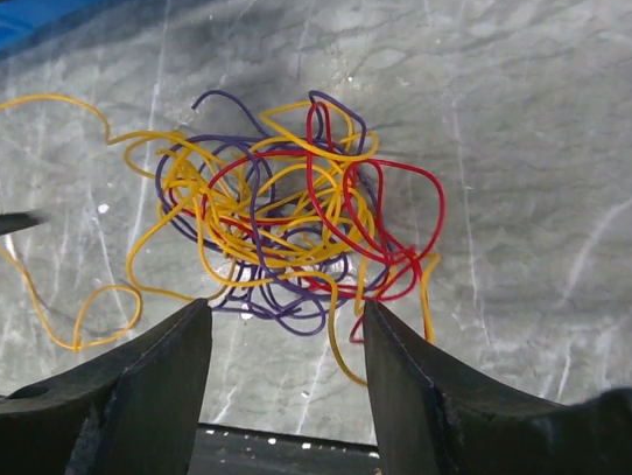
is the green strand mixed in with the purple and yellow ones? There's no green strand; the one mixed in with the purple and yellow is red.
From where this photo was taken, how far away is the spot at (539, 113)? 185 millimetres
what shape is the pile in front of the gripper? It's an irregular, roundish tangle of loops with a few loose ends sticking out.
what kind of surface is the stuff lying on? It's lying on a grey, mottled surface with pale streaks and scuff marks.
